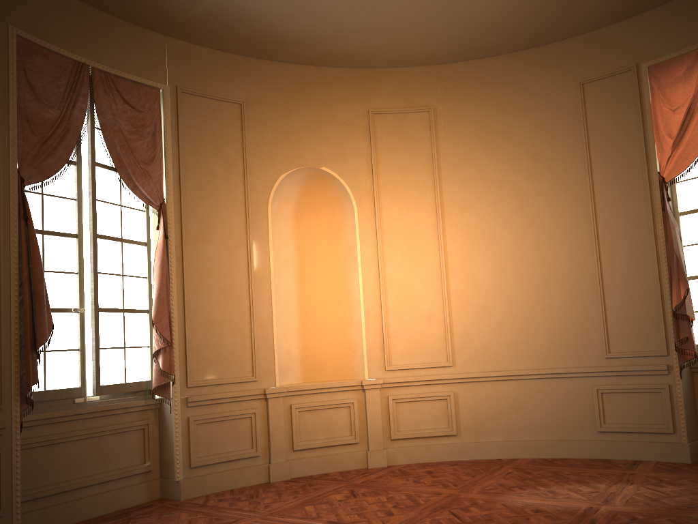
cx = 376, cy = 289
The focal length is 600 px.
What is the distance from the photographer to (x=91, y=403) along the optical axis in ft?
16.3

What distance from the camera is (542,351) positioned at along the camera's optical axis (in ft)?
20.3

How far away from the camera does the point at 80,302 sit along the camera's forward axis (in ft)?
16.3

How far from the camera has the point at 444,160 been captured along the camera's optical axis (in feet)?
21.5

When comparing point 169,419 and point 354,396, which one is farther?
point 354,396

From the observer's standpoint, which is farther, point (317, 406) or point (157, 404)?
point (317, 406)

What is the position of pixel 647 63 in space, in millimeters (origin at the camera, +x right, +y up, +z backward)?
(2586, 2162, -5784)

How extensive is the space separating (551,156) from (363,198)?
201 cm

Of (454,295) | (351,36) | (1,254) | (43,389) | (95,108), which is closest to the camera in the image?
(1,254)

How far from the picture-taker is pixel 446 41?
6.17 metres

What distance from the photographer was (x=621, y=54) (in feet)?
19.5

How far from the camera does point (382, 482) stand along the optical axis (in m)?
5.46

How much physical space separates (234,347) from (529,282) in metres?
3.05

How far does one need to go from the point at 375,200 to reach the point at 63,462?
3.78 meters

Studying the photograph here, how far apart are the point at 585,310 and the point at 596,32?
9.23 feet

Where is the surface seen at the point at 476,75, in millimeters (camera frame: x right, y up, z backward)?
(1079, 2331, -6575)

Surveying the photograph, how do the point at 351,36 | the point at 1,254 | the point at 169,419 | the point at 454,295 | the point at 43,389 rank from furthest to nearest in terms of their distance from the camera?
the point at 454,295 > the point at 351,36 > the point at 169,419 > the point at 43,389 > the point at 1,254

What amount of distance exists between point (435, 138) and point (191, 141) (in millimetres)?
2542

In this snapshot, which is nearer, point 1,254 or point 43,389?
point 1,254

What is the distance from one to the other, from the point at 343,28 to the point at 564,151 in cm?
252

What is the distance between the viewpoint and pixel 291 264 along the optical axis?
21.7 feet

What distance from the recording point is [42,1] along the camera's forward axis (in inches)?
187

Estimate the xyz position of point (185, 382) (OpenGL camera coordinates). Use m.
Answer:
(-1.72, -0.83, -5.45)
